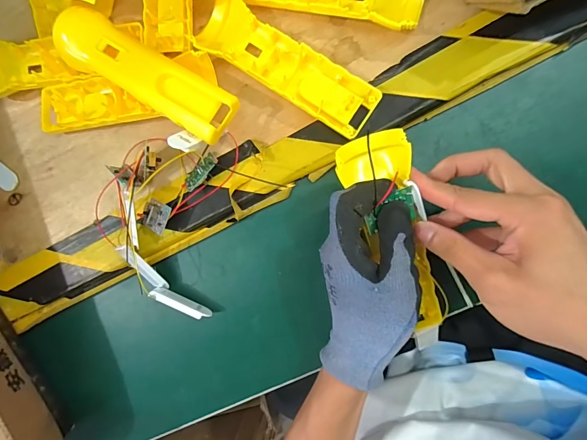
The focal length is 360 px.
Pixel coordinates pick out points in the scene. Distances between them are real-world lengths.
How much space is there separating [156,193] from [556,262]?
0.974 feet

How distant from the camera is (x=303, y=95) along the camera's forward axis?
298 millimetres

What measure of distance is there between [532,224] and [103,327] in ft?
1.199

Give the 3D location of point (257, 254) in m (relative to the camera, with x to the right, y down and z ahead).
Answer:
(-0.034, 0.032, 0.325)

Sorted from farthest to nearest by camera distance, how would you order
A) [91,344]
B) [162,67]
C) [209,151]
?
[91,344], [209,151], [162,67]

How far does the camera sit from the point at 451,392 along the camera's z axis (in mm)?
361

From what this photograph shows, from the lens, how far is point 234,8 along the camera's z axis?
299mm

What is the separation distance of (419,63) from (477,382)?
305 millimetres

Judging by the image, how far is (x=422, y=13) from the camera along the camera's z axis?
0.297 metres

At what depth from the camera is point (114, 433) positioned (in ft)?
1.120

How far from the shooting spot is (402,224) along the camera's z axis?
248 millimetres

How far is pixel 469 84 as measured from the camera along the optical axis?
0.970 ft

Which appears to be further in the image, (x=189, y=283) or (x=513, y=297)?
(x=189, y=283)

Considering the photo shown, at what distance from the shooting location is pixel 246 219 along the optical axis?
12.74 inches

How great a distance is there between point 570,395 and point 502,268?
225 millimetres

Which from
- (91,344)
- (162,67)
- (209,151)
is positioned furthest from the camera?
(91,344)

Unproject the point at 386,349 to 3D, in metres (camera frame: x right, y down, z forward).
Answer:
(0.064, 0.091, 0.249)

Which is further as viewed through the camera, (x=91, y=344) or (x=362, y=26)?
(x=91, y=344)

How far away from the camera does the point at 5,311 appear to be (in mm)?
331

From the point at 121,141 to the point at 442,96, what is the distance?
27.9cm

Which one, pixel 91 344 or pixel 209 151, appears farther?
pixel 91 344

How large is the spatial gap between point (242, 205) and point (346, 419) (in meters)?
0.195

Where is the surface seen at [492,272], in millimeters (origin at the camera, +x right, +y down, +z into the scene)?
(119, 32, 221)
